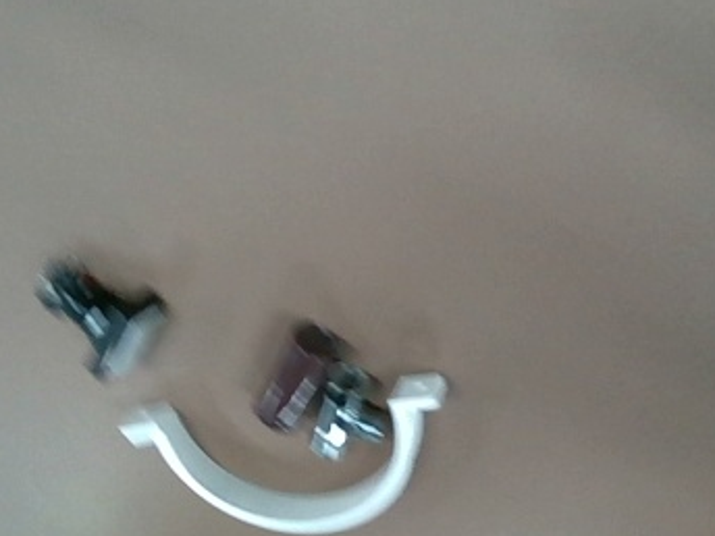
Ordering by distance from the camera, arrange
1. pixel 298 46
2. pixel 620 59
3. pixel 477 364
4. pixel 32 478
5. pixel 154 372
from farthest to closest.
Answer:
pixel 32 478 → pixel 154 372 → pixel 477 364 → pixel 298 46 → pixel 620 59

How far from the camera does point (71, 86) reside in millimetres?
431

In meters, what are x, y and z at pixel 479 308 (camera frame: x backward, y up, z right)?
(-0.432, -0.022, 0.066)

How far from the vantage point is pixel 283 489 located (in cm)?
52.0

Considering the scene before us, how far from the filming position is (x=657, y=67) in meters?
0.36

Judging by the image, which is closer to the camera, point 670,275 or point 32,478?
point 670,275

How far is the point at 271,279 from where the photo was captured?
1.487 feet

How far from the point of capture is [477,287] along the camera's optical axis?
1.401ft

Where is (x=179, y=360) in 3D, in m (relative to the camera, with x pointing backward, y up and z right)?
(-0.492, -0.056, -0.105)

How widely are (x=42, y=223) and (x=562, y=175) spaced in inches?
11.25

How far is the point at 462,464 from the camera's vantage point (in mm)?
480

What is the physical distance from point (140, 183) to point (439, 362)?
0.19 m

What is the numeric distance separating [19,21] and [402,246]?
0.22m

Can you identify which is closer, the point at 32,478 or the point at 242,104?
the point at 242,104

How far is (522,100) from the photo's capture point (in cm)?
38.0

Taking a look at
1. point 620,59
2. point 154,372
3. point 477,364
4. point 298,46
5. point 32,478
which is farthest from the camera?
point 32,478

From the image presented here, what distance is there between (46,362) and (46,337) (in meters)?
0.02

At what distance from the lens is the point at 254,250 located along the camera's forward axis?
0.45 meters

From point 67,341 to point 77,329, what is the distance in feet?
0.04

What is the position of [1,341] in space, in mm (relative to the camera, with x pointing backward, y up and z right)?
(-516, -46, -216)

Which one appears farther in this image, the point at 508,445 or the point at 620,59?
the point at 508,445

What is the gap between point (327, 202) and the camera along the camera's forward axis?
0.43 metres

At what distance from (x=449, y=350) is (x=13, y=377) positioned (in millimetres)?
279
